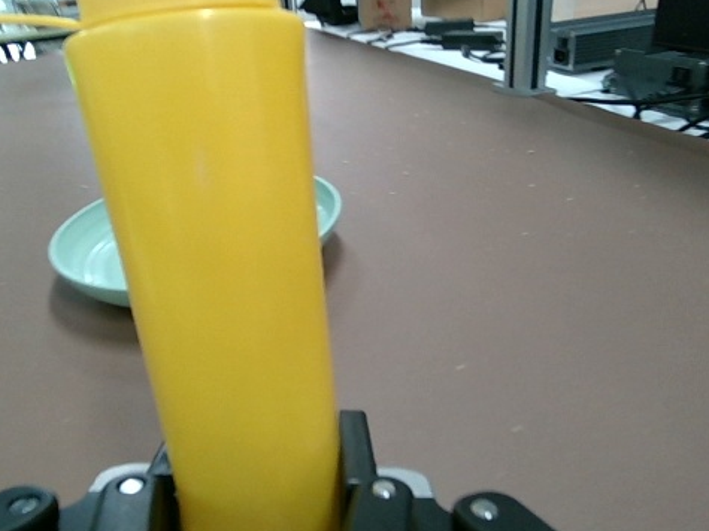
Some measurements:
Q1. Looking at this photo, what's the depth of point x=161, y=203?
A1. Approximately 8.8 cm.

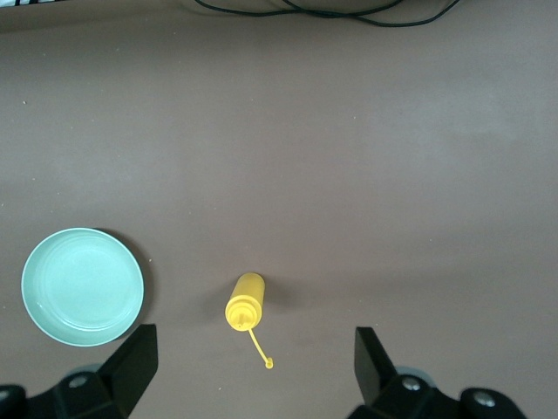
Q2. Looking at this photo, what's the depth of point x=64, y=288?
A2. Approximately 56.7 cm.

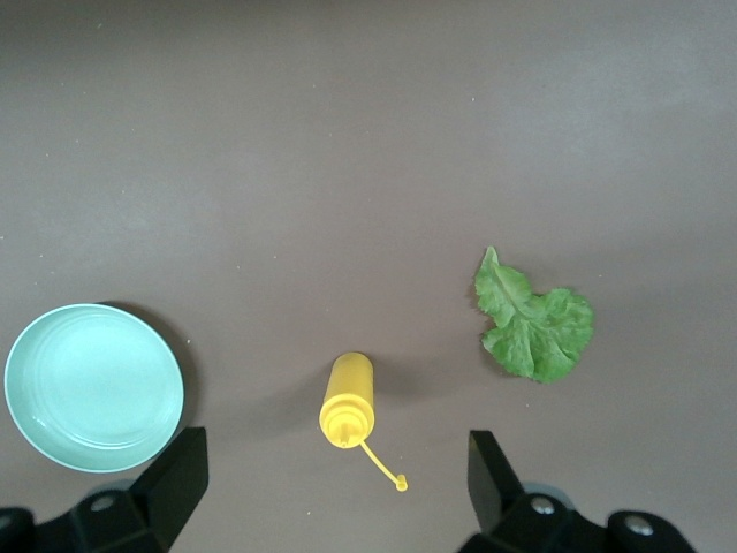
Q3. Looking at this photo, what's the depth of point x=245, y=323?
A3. Approximately 51.3 cm.

